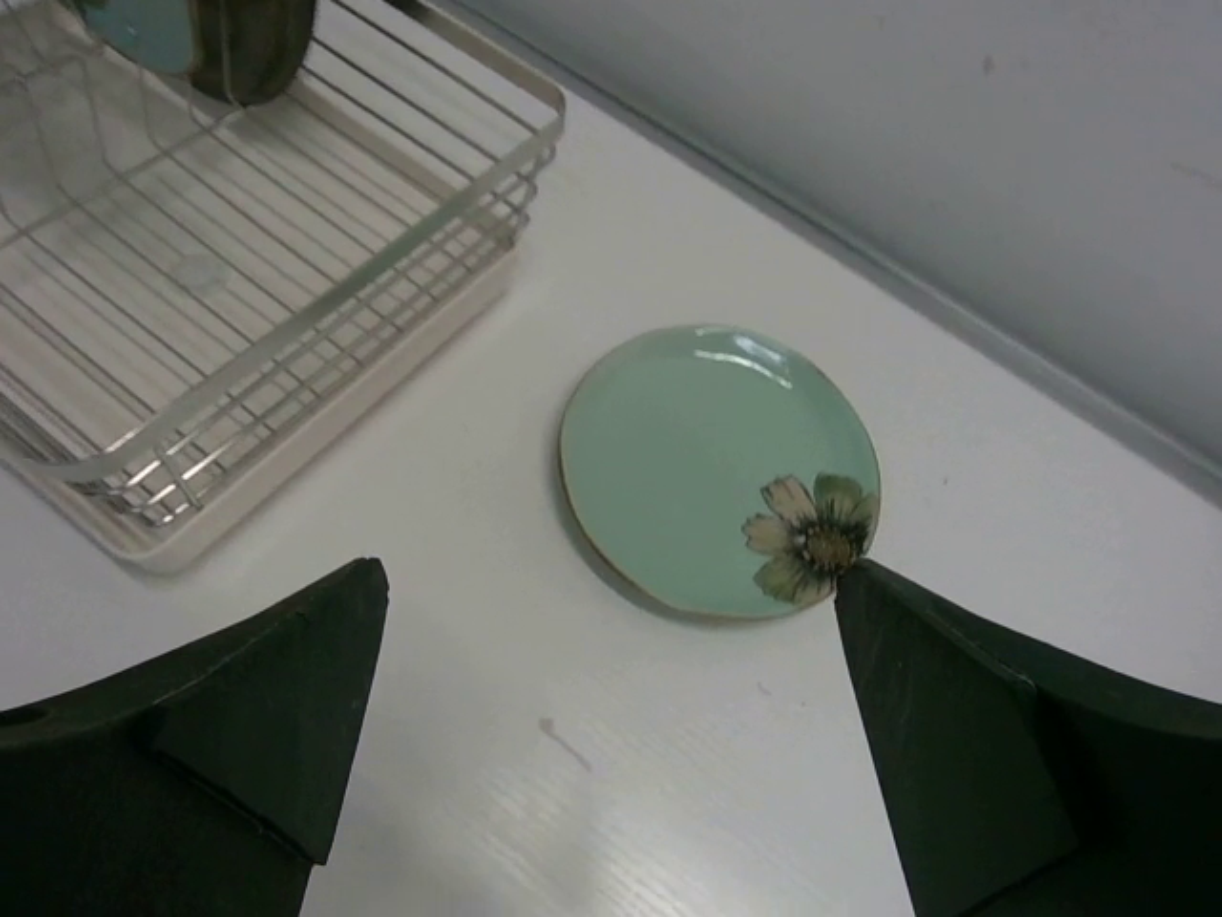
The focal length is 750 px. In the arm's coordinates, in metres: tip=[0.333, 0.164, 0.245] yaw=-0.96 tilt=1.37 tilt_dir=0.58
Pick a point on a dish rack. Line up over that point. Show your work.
Dish rack: pixel (226, 276)
Where the gripper would land: (543, 762)
Offset right in the image ≈ -0.205 m
Offset up in the image ≈ 0.273 m
Image right, in the arm's axes = (cos(yaw), sin(yaw)) = (cos(-0.96), sin(-0.96)) = (0.574, -0.819)
Image up, in the arm's axes = (-sin(yaw), cos(yaw)) = (0.819, 0.574)
Move = offset right · image right + offset up · image up = -0.205 · (0.574, -0.819) + 0.273 · (0.819, 0.574) = (0.106, 0.325) m
Target = tip + move = (0.333, 0.164) + (0.106, 0.325) = (0.439, 0.489) m
Distance to move = √(0.106² + 0.325²) = 0.342 m
Lined up already (within 0.02 m)? 0.342 ≥ 0.02, so no
